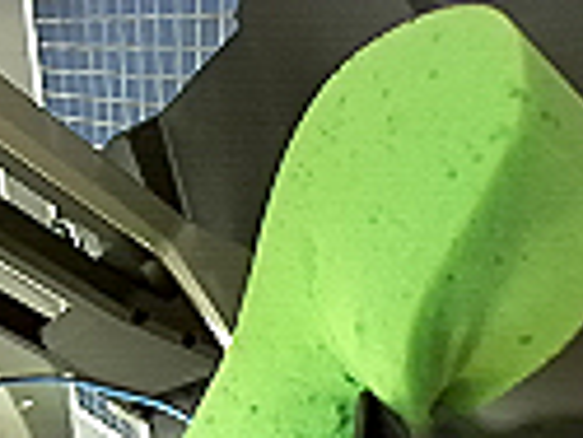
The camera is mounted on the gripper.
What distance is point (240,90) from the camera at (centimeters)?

The camera sees point (240,90) at a depth of 39.5 centimeters.

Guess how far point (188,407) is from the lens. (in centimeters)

From the viewpoint of this photo, point (188,407) is 29.6 centimeters away.

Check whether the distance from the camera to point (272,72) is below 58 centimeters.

yes

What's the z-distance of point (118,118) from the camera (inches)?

The range from the camera to point (118,118) is 35.3 inches.

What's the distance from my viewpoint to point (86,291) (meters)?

Point (86,291) sits 0.230 meters from the camera.

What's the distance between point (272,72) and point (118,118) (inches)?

The distance from point (272,72) to point (118,118) is 25.5 inches.

